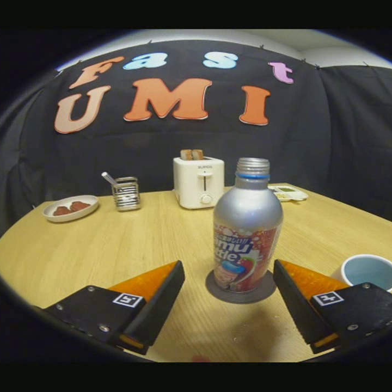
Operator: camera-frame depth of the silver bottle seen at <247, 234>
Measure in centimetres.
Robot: 14.0 centimetres
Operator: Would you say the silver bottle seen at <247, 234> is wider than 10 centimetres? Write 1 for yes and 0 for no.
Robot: 0
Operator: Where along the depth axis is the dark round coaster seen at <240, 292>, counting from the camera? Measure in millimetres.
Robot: 177 millimetres
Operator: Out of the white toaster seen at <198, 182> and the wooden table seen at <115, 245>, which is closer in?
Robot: The wooden table
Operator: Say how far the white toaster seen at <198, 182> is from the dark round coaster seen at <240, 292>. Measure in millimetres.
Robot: 300 millimetres
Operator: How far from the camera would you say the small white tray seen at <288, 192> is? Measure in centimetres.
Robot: 55.4 centimetres
